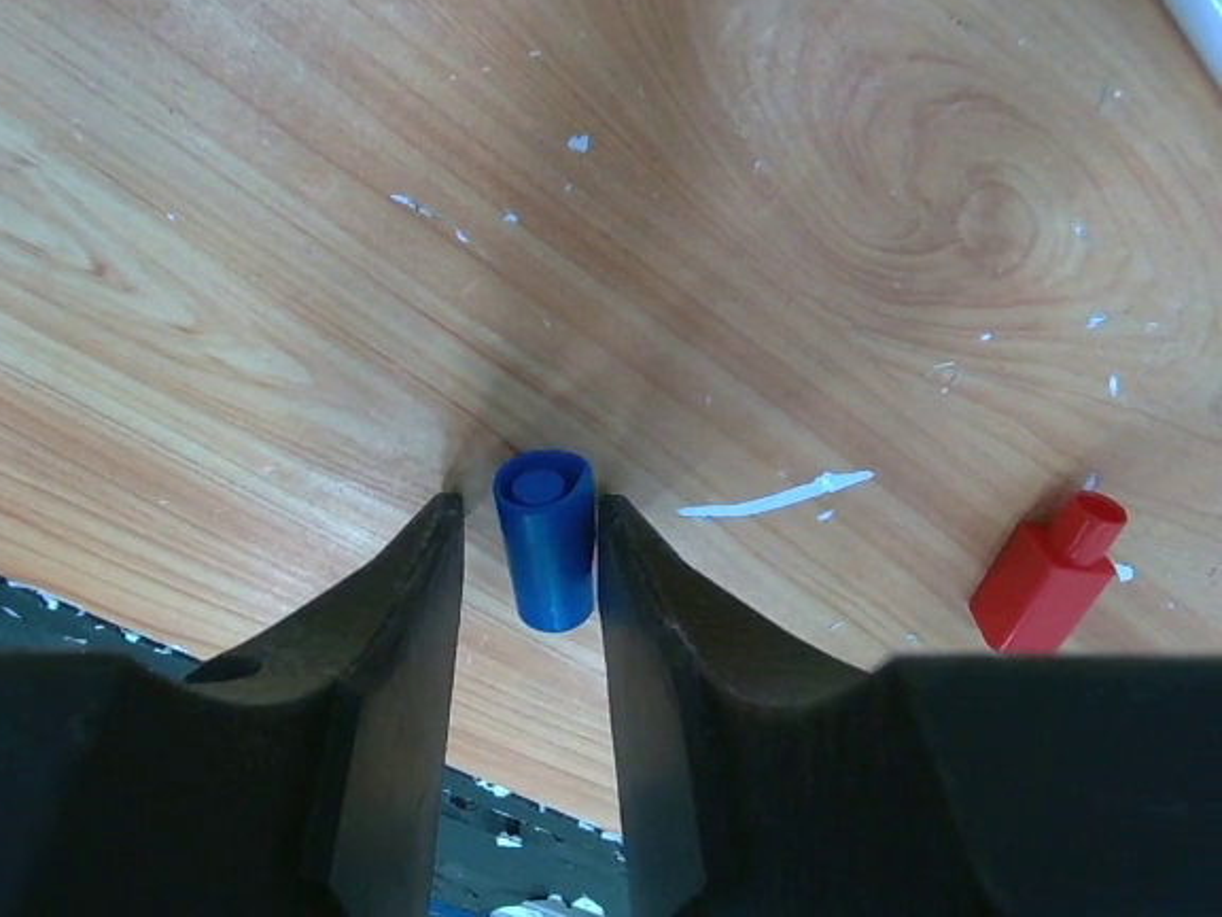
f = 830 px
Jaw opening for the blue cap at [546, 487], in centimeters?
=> about 1.5 cm
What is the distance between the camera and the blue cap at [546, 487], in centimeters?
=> about 13.5 cm
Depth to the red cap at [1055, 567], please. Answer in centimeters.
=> about 14.1 cm
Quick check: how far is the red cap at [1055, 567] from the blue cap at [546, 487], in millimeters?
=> about 90 mm
